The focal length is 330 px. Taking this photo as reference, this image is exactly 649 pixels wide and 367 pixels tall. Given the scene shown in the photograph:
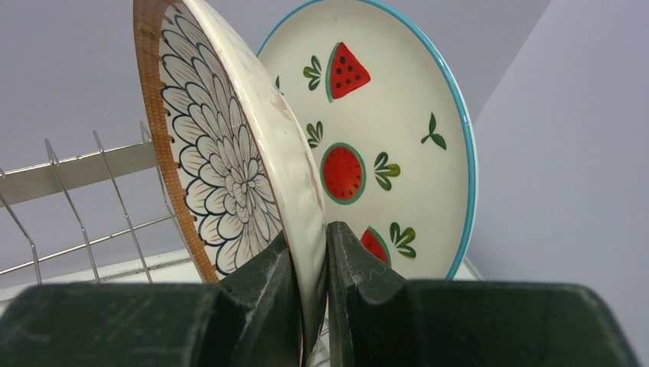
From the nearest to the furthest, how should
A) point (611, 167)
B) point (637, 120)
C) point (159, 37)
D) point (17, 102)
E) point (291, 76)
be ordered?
point (159, 37)
point (291, 76)
point (17, 102)
point (637, 120)
point (611, 167)

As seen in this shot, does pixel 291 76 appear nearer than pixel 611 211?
Yes

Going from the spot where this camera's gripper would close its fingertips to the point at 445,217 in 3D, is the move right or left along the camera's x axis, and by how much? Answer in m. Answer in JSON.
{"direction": "right", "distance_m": 0.062}

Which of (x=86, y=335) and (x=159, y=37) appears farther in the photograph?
(x=159, y=37)

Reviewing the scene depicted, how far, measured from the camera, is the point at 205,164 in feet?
0.81

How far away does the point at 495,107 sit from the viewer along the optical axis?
64.8 centimetres

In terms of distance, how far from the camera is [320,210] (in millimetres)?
117

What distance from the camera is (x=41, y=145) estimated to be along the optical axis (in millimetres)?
372

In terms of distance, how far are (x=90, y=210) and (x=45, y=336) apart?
0.53m

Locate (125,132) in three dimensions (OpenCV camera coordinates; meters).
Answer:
(-0.240, -0.061, 0.402)

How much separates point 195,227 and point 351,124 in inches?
5.68

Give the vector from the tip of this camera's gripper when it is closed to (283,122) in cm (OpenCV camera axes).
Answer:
(-1.0, -3.8, -4.1)

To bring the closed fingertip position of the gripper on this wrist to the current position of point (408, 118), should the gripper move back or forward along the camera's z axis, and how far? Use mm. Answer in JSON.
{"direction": "forward", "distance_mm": 22}

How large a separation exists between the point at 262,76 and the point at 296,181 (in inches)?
1.48

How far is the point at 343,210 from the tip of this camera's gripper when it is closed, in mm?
73

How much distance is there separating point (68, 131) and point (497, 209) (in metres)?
0.72

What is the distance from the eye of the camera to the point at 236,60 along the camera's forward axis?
0.10m

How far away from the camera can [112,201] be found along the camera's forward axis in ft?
1.53

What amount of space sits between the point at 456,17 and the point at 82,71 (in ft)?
1.58

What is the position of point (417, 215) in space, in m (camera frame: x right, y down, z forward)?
(0.051, 0.017, 0.177)

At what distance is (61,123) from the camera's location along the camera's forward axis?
1.194 ft

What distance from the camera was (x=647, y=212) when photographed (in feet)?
1.52

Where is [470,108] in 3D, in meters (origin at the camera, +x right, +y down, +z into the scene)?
(0.292, -0.148, 0.651)

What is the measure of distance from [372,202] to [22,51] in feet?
1.16

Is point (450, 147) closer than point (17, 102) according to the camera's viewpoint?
Yes

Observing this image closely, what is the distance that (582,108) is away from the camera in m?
0.52

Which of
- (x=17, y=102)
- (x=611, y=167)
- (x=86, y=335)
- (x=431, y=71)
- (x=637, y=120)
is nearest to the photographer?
(x=86, y=335)
